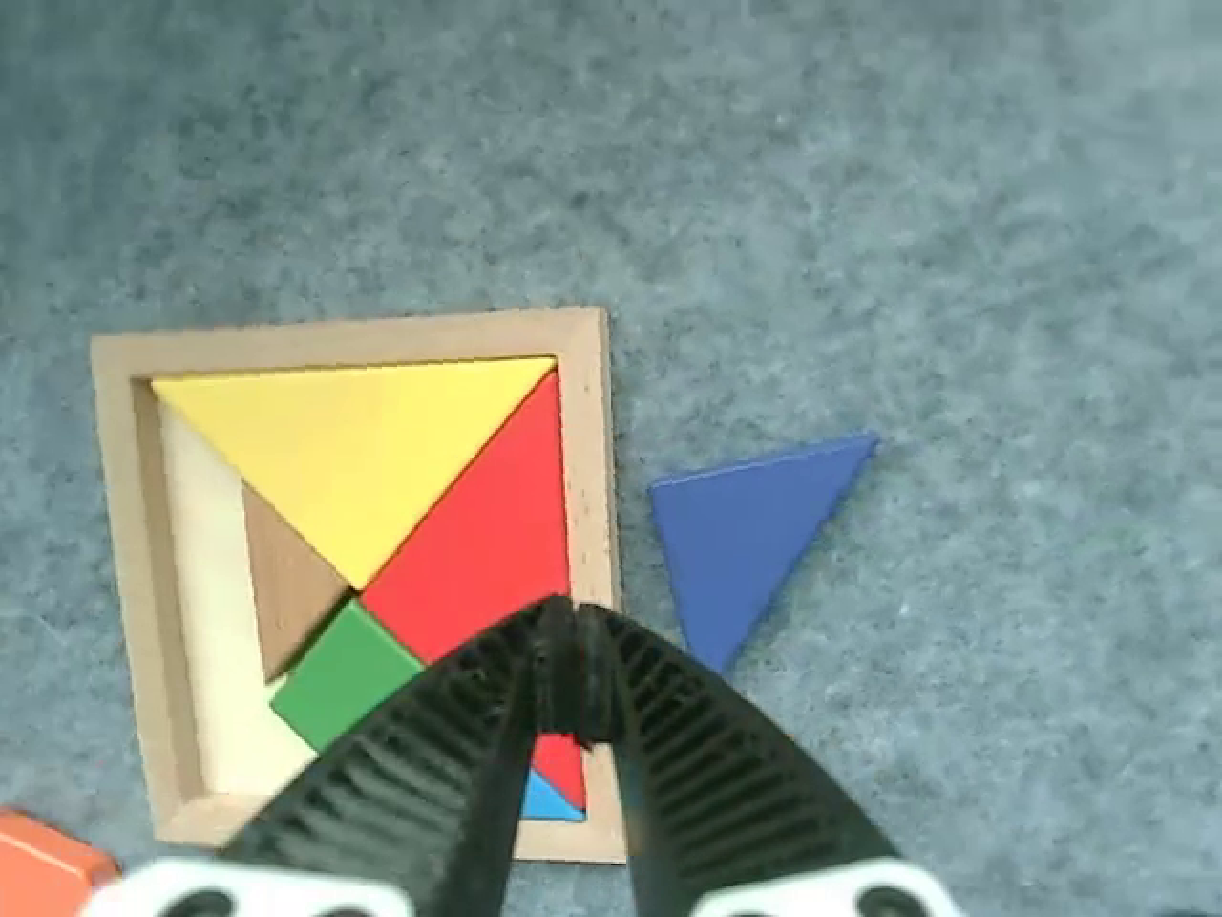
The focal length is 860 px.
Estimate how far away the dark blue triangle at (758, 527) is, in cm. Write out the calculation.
Actual span ≈ 2.9 cm
Opposite edges: (682, 475), (802, 557)
Span in pixels = √((802 - 682)² + (557 - 475)²) = 145 px
Distance = focal length · actual span / span in pixels = 860 · 2.9 / 145 = 17.2 cm
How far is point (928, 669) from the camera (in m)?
0.178
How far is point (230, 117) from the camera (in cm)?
19.7
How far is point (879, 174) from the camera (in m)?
0.172
